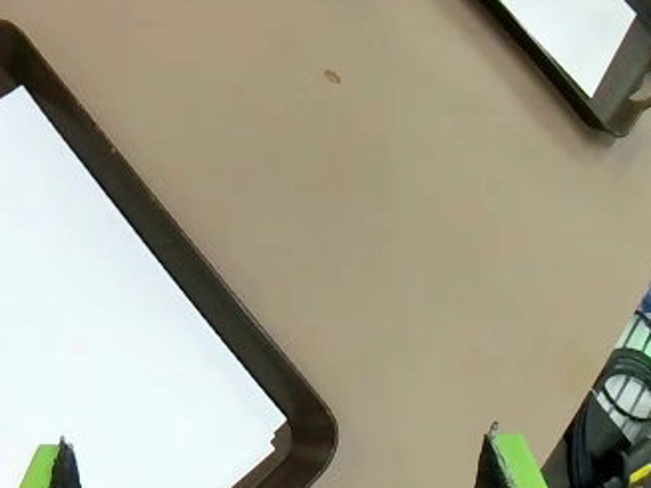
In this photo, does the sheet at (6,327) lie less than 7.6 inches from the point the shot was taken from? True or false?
false
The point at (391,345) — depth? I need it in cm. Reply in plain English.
From where the picture was taken, the point at (391,345) is about 54.2 centimetres away.
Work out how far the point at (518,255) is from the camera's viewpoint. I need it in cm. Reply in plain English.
From the lens, the point at (518,255) is about 63.1 centimetres away.
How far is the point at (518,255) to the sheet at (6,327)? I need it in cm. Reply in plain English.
The distance of the point at (518,255) from the sheet at (6,327) is about 43.2 centimetres.
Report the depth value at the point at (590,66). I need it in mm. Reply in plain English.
The point at (590,66) lies at roughly 770 millimetres from the camera.
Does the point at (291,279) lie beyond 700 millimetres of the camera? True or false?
false
